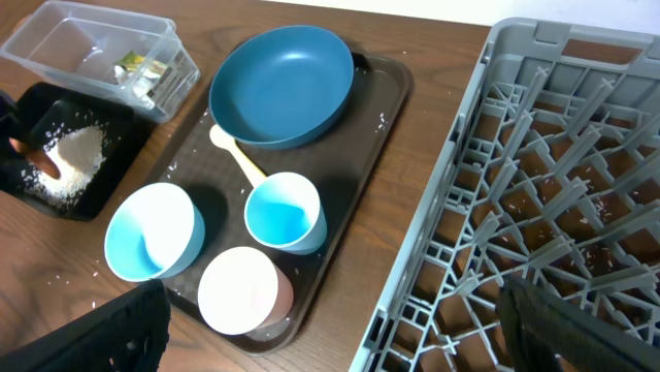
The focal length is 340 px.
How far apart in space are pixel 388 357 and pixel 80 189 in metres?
0.50

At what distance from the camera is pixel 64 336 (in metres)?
0.07

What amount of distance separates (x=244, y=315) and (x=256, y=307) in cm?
1.2

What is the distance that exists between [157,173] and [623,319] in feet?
1.83

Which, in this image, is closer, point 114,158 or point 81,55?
point 114,158

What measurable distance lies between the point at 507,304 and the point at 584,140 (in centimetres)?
31.7

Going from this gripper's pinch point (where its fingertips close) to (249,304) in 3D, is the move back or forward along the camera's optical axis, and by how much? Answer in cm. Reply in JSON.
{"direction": "forward", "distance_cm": 20.2}

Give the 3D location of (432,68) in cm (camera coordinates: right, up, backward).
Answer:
(14.6, 16.0, -46.1)

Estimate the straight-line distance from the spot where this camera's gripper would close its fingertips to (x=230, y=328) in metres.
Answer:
0.23

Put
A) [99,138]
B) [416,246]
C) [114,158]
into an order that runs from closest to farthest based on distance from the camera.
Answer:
[416,246]
[114,158]
[99,138]

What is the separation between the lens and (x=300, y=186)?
344mm

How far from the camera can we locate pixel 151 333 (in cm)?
8.8

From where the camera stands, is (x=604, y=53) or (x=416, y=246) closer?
(x=416, y=246)

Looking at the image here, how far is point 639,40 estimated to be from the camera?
0.30m

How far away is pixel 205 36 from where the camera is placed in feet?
1.97

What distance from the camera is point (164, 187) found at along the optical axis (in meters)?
0.42

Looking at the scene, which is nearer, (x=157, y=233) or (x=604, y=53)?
(x=604, y=53)

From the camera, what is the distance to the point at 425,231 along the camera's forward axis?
1.020 ft

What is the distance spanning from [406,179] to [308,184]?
13.5 cm

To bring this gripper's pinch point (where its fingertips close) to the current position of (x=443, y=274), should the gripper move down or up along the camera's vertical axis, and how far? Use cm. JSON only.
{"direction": "down", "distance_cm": 5.7}

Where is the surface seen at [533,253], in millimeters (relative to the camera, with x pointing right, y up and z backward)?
(198, -66, -317)

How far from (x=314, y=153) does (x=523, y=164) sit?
9.75 inches

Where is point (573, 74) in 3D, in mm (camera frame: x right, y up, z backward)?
(268, 119, -360)

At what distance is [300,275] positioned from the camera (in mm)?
380

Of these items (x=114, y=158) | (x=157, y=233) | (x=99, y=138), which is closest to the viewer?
(x=157, y=233)

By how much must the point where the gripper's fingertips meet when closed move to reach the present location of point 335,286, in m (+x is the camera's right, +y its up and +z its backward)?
(0.010, -0.078, -0.275)

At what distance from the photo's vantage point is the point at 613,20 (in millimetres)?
398
